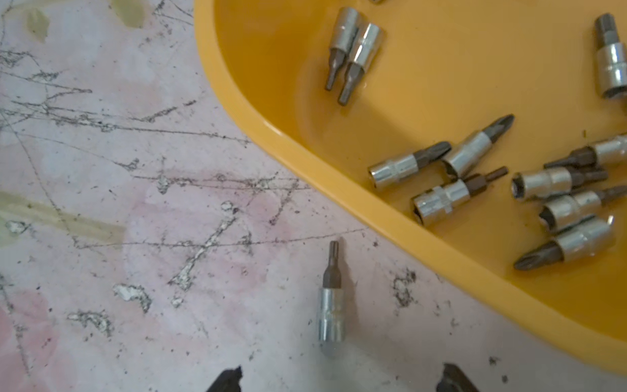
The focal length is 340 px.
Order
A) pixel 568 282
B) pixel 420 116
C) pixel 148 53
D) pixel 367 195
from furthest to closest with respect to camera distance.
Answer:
1. pixel 148 53
2. pixel 420 116
3. pixel 568 282
4. pixel 367 195

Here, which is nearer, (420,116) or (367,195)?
(367,195)

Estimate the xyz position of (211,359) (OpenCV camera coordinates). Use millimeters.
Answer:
(-39, 59, 136)

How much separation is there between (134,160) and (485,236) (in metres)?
0.153

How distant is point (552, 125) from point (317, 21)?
10.5 cm

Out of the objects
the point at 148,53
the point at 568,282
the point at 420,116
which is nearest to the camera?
the point at 568,282

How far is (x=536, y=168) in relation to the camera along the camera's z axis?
0.418 ft

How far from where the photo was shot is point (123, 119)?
165 mm

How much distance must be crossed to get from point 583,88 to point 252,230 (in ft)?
0.478

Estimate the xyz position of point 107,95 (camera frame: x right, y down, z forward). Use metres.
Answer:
(-0.097, -0.045, 0.169)

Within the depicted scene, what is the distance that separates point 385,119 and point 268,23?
0.057 meters

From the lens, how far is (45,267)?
0.156 m

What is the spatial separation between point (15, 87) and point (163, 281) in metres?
0.123

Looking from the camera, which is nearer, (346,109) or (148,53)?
(346,109)

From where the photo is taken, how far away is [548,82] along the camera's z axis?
13.3 centimetres

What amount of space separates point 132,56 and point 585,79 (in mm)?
204

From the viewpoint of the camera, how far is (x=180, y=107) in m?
0.162

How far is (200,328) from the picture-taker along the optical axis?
0.140 meters

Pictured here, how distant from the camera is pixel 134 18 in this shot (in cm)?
17.6

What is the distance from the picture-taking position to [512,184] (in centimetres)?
12.6

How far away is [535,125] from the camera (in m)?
0.131

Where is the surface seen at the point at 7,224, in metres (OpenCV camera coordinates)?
(-0.137, 0.012, 0.163)

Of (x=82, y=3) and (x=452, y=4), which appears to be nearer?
(x=452, y=4)
